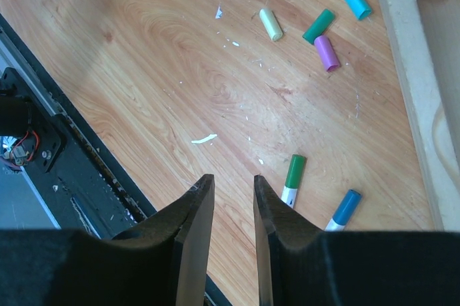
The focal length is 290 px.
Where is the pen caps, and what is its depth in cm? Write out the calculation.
Position in the image: (319, 26)
Edges: (307, 40), (332, 11)
Apparent span = √((332 − 307)² + (40 − 11)²) = 38 px
Actual span ≈ 3.2 cm
Depth = focal length × actual span / apparent span = 290 × 3.2 / 38 = 24.4 cm
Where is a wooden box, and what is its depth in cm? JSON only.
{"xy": [411, 86], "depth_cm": 18.2}
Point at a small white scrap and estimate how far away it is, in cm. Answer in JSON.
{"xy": [204, 140], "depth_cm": 31.5}
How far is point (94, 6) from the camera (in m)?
0.397
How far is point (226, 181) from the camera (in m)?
0.303
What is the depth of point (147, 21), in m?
0.353
